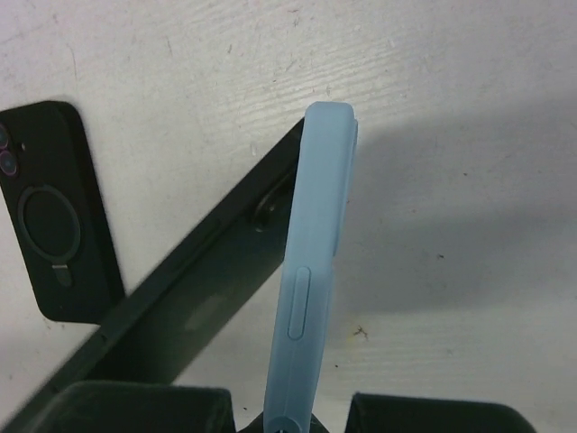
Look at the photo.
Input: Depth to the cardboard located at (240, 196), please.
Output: I don't see the cardboard anywhere in the frame.
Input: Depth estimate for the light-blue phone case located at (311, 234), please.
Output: 7.6 cm.
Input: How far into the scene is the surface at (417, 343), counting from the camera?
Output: 23.0 cm.
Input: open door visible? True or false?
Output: False.
